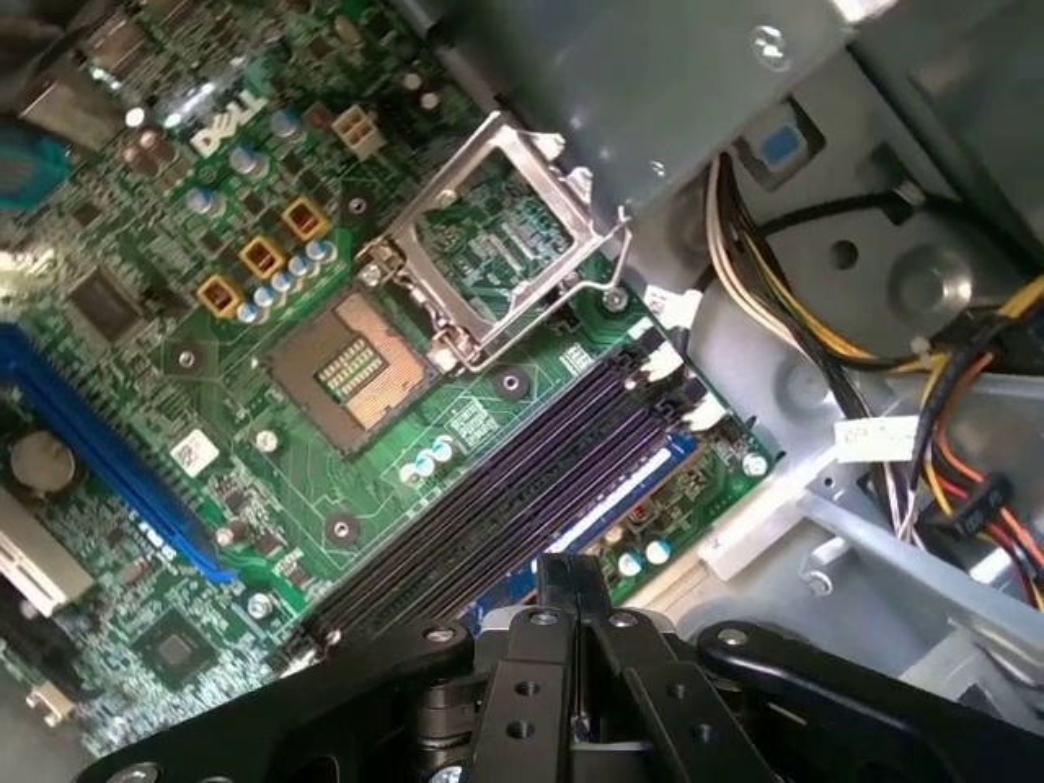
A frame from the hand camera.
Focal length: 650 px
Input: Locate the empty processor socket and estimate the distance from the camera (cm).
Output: <349, 362>, 21.0 cm
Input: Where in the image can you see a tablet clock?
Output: The camera can't see the tablet clock from here.
